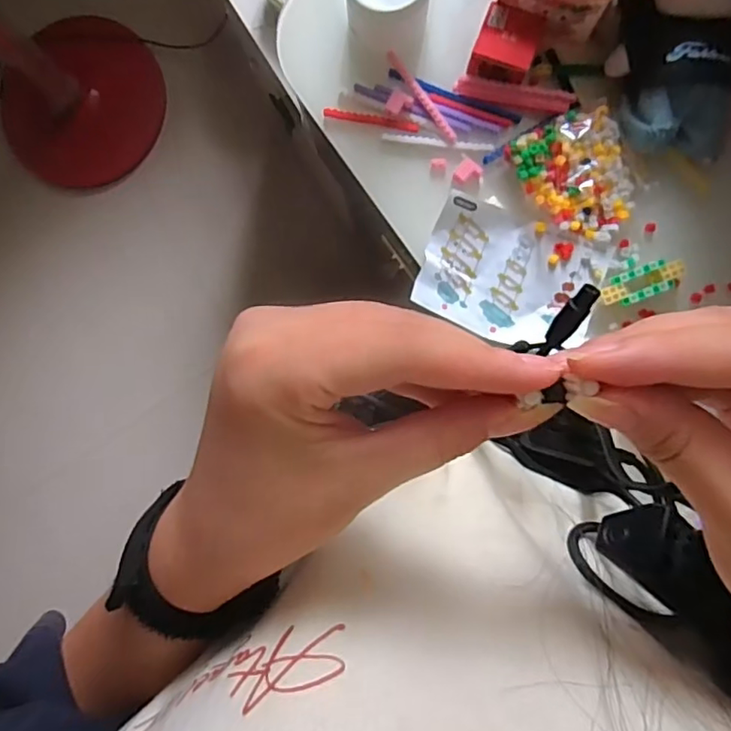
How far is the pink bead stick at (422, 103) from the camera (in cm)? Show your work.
Edge pixels: (387, 53), (455, 142)
Actual span ≈ 10.9 cm
Span in pixels = sqrt((455 - 387)^2 + (142 - 53)^2) = 112 px
Focal length ≈ 560 px
Distance = focal length * actual span / span in pixels = 560 * 10.9 / 112 = 54.5 cm
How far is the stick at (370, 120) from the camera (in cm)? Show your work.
Edge pixels: (322, 111), (418, 128)
Actual span ≈ 9.7 cm
Span in pixels = sqrt((418 - 322)^2 + (128 - 111)^2) = 97 px
Distance = focal length * actual span / span in pixels = 560 * 9.7 / 97 = 56.0 cm
